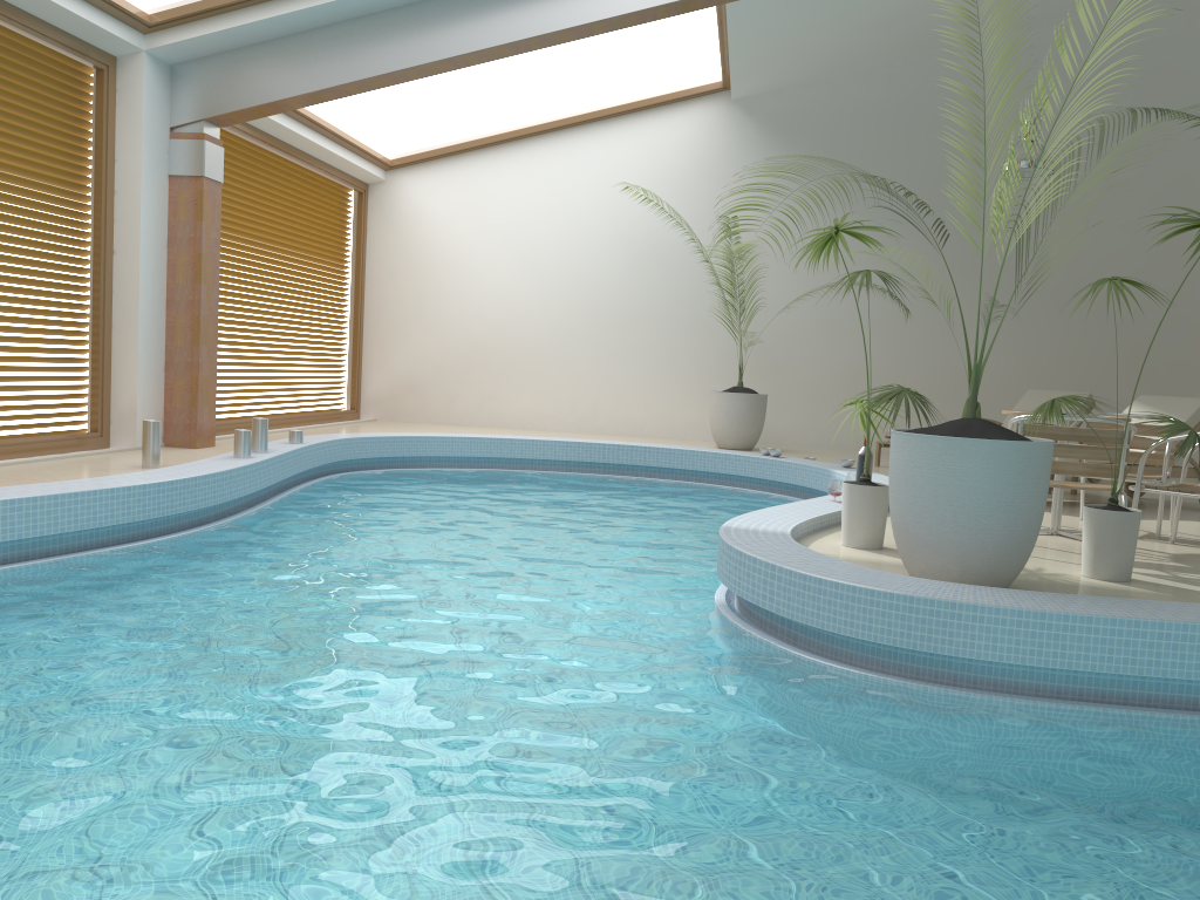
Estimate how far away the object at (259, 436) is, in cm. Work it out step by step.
Edges: (260, 416), (259, 452)
True size ≈ 27.2 cm
Size in the image = √((260 - 259)² + (452 - 416)²) = 36 px
Focal length ≈ 1040 px
Depth = focal length × true size / size in the image = 1040 × 27.2 / 36 = 785.8 cm
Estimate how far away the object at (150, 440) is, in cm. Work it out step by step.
Edges: (152, 419), (151, 468)
True size ≈ 33.1 cm
Size in the image = √((152 - 151)² + (468 - 419)²) = 49 px
Depth = focal length × true size / size in the image = 1040 × 33.1 / 49 = 702.5 cm
